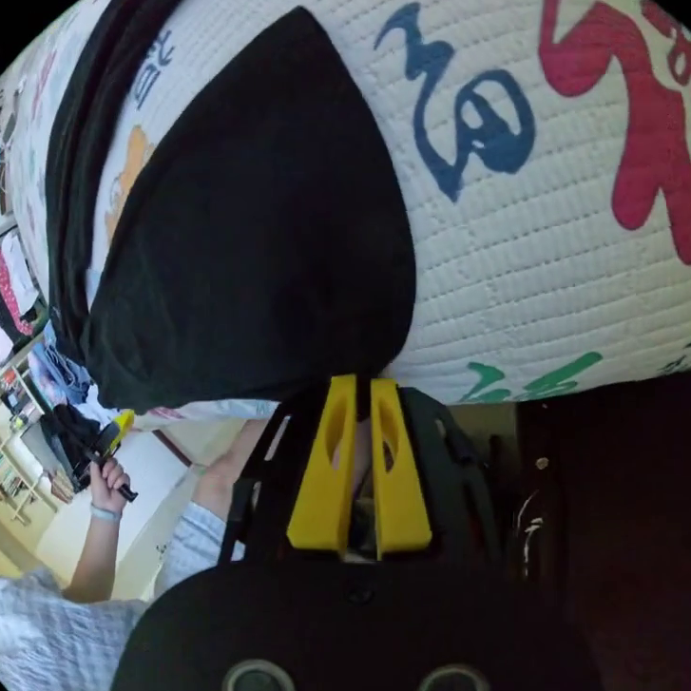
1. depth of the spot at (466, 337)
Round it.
13 cm
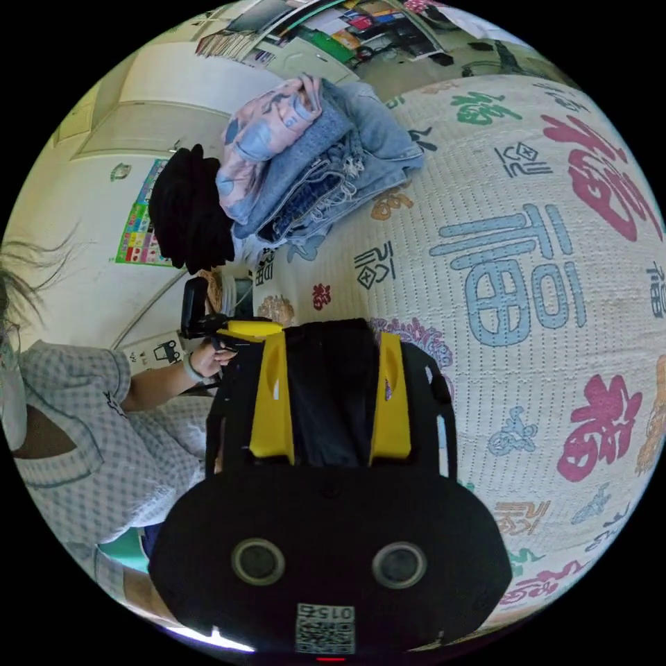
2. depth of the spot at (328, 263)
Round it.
31 cm
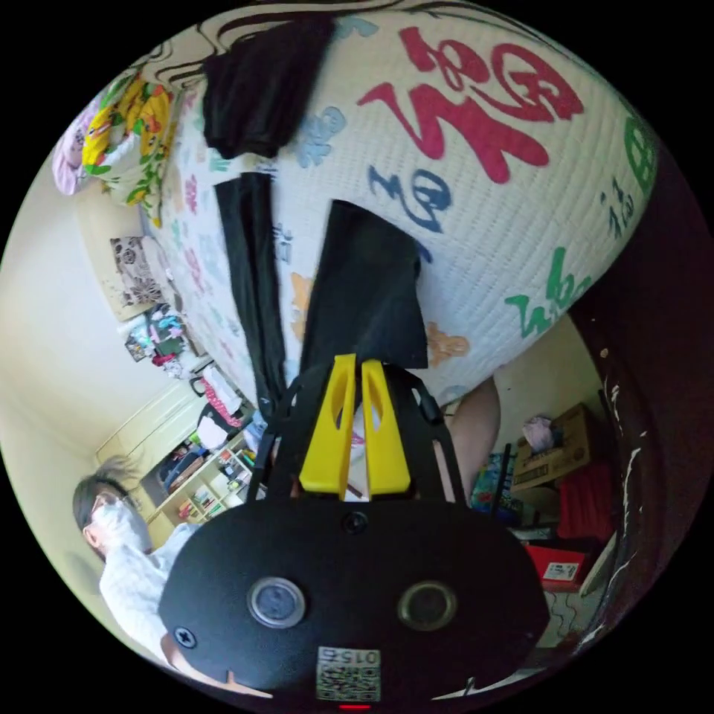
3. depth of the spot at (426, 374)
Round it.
27 cm
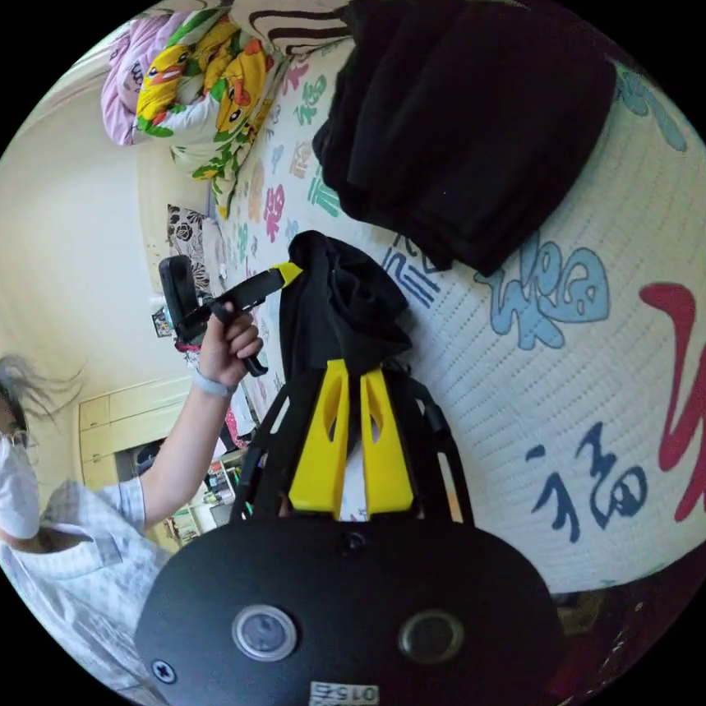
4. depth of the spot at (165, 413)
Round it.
224 cm
